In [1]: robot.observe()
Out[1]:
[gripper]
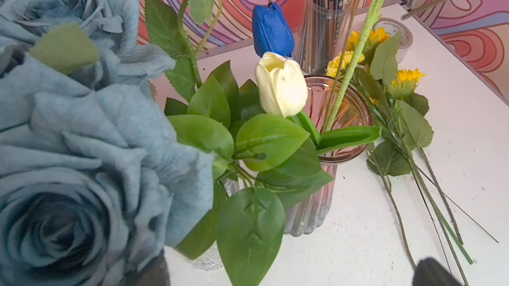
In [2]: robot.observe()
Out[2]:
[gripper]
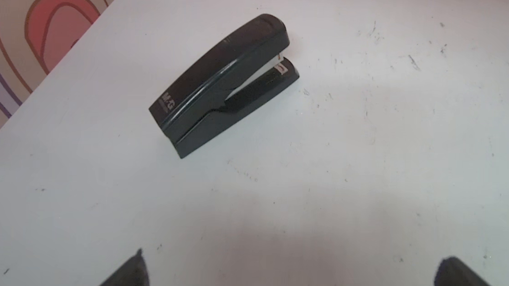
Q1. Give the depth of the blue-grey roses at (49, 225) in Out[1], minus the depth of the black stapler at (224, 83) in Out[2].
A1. -0.108 metres

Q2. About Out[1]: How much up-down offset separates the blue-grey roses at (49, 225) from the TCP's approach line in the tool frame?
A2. up 0.022 metres

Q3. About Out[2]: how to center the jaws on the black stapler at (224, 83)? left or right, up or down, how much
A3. left 0.041 metres / up 0.011 metres

